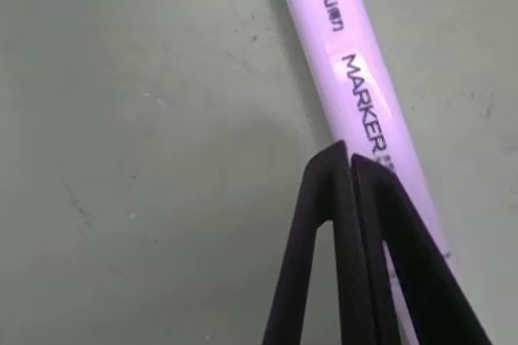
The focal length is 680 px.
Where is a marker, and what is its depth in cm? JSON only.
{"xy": [339, 42], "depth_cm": 13.9}
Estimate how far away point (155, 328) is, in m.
0.16
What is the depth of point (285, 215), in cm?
15.8
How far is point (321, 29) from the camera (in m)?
0.14
